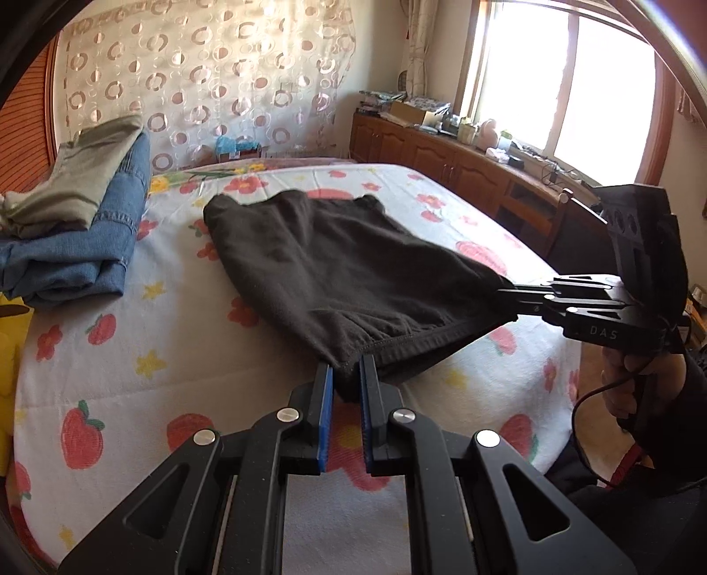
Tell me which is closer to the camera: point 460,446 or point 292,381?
point 460,446

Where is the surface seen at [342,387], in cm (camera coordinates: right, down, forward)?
(-0.2, 3.9, 11.8)

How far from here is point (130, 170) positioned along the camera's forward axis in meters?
0.202

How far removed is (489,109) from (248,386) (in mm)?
2173

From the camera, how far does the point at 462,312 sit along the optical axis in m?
0.176

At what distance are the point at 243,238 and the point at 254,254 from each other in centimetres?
2.7

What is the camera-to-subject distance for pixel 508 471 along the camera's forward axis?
5.1 centimetres

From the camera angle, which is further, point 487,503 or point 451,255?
point 451,255

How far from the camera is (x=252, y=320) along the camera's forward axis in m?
0.198

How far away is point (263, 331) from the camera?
192 mm

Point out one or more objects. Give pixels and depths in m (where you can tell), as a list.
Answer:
- beige garment [75, 190]
- flowered bed sheet [177, 345]: 0.169 m
- low wooden cabinet [464, 164]: 1.302 m

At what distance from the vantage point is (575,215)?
1.808 ft

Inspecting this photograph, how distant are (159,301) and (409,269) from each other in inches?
8.20

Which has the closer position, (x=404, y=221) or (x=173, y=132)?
(x=404, y=221)

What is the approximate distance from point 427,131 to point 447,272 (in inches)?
68.82

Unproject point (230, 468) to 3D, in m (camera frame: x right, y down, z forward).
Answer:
(-0.032, 0.047, 0.060)

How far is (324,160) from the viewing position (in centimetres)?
141.4

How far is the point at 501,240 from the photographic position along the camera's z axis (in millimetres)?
366
